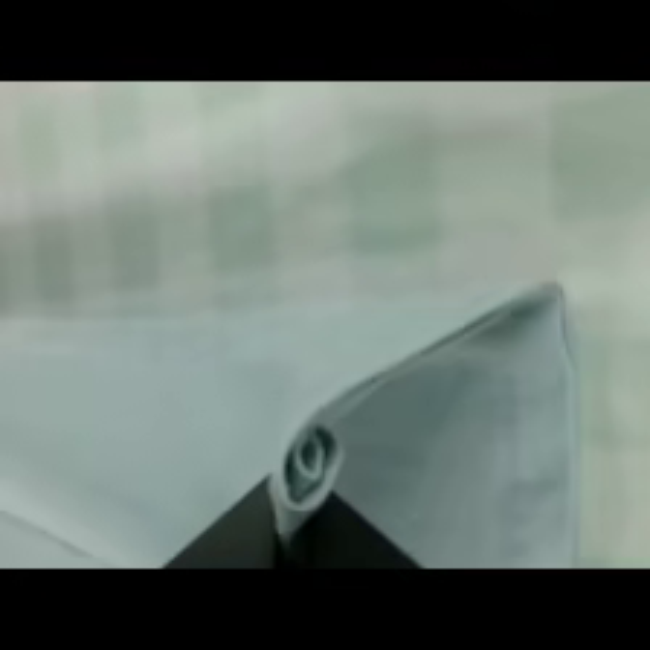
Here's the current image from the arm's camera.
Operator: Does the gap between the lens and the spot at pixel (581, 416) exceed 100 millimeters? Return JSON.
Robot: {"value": true}
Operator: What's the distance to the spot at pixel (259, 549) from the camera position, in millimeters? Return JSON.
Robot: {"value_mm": 139}
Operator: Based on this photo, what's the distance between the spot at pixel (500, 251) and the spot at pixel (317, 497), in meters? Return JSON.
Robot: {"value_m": 0.126}
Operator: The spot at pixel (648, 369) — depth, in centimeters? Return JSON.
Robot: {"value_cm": 21.8}
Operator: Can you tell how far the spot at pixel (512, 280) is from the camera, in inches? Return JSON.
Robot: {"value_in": 9.6}
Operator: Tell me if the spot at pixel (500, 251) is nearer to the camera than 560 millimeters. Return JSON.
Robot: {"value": true}
